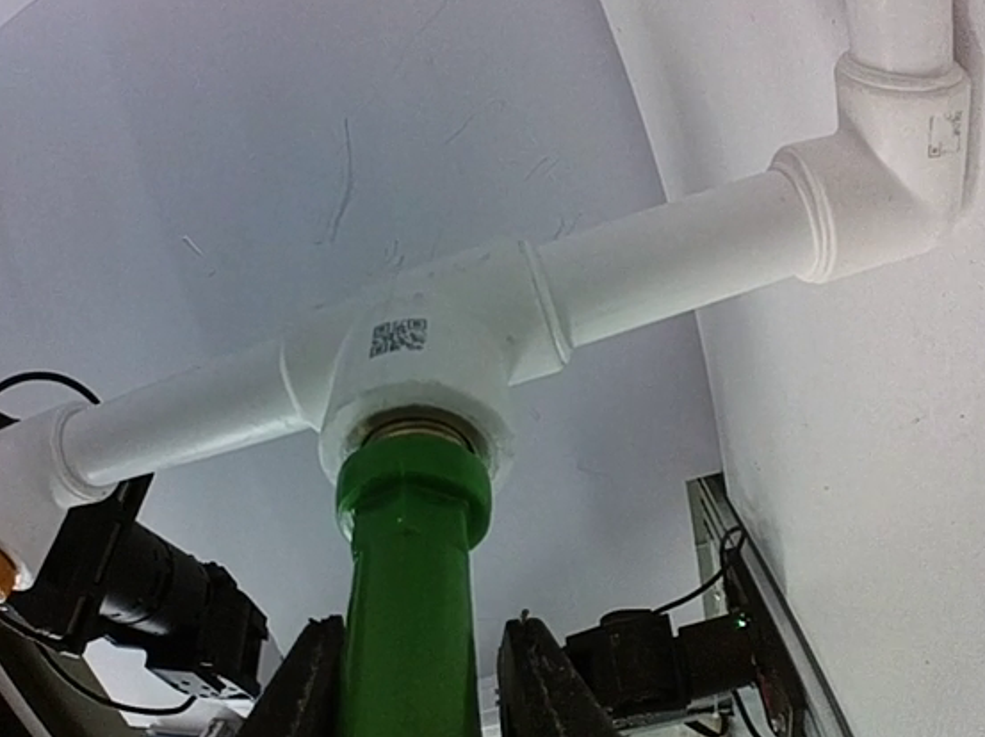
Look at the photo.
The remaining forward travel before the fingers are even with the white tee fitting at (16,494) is 3 inches.
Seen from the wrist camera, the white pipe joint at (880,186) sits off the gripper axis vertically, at 3 inches up.
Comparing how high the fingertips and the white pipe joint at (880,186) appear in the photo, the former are lower.
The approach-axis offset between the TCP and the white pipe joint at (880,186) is 2 inches.
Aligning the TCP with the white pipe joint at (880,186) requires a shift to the right.
